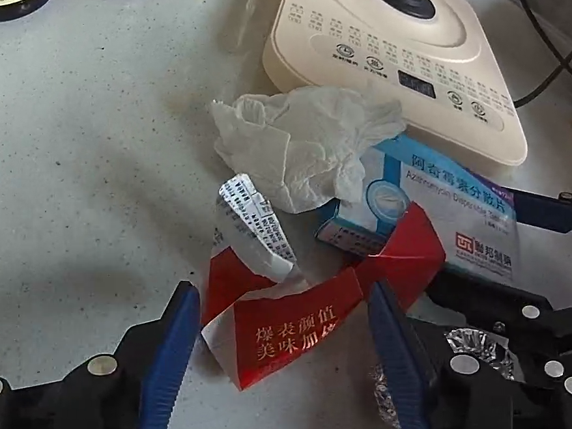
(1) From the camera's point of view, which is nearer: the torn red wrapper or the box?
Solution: torn red wrapper
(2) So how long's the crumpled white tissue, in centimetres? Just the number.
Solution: 6.9
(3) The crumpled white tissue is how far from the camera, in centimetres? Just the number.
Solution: 15.2
